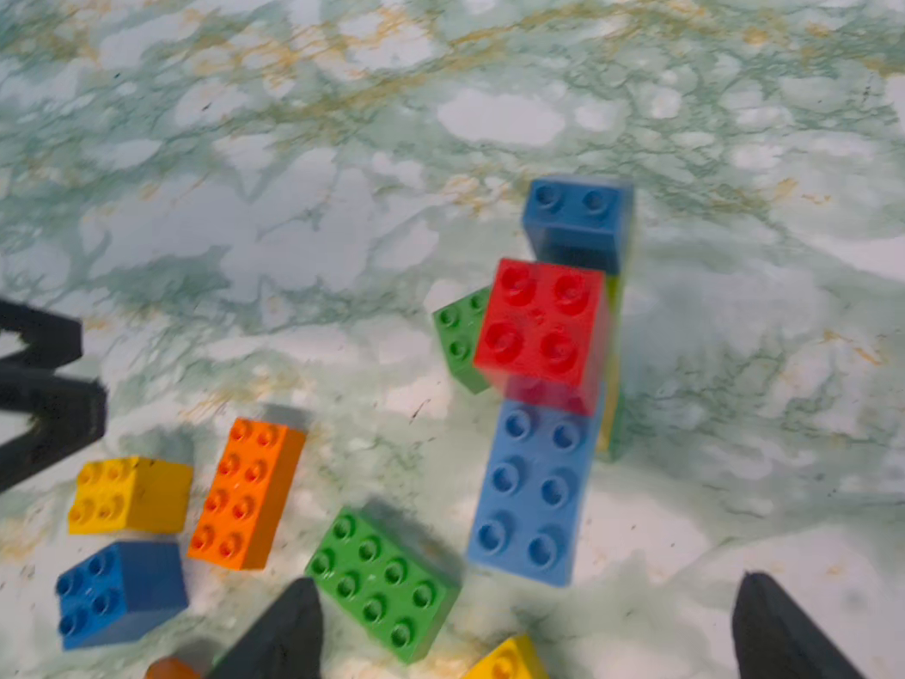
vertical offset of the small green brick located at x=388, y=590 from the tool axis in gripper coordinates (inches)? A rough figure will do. down: 5
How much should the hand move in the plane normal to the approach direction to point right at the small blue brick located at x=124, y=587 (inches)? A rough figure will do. left: 7, then down: 6
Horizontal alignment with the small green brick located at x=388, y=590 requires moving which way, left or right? left
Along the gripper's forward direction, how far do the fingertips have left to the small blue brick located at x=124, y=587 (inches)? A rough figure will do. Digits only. 4
